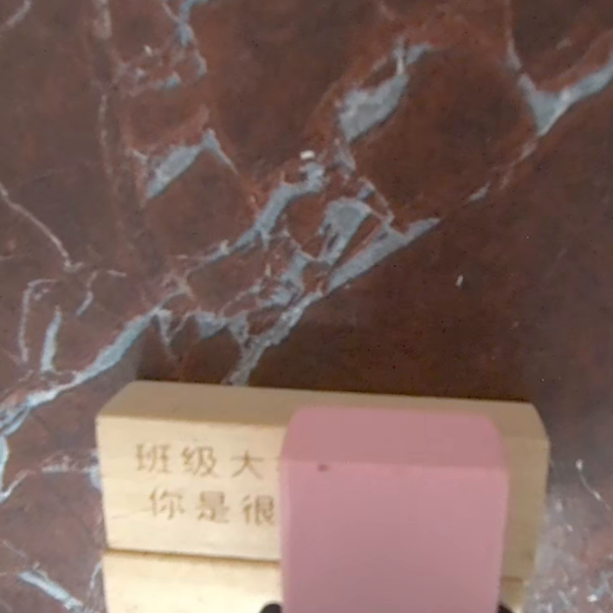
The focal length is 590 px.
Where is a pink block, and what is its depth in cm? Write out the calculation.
Position in the image: (396, 481)
Endpoints: (283, 609), (496, 609)
Size in the image = 496 - 283 = 213 px
Physical size ≈ 2.9 cm
Distance from the camera = focal length * physical size / size in the image = 590 * 2.9 / 213 = 8.0 cm
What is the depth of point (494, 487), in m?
0.074
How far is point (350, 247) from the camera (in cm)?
10.2
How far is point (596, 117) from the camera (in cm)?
9.4
